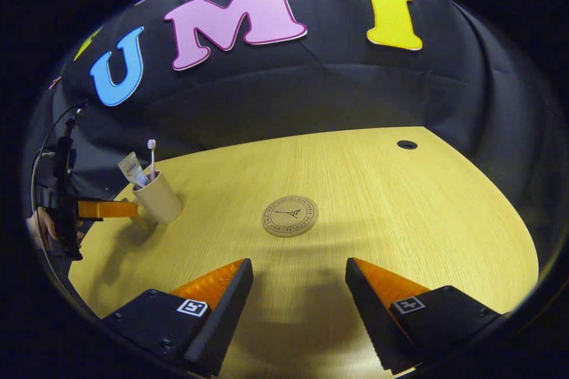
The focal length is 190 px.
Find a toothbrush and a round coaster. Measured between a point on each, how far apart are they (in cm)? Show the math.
Toothbrush: at (152, 141), depth ≈ 29.5 cm
Round coaster: at (291, 213), depth ≈ 29.8 cm
Offset in the image plane ≈ 32.5 cm
Depth offset = 29.8 − 29.5 = 0.3 cm
Total distance = √(offset in the image plane² + depth offset²) = √(32.5² + 0.3²) = 32.5 cm
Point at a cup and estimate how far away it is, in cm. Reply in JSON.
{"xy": [157, 197], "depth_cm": 28.9}
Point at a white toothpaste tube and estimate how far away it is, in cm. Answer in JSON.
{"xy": [134, 171], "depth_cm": 25.8}
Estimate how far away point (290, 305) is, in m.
0.168
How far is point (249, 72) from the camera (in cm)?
38.6
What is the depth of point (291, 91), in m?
0.437
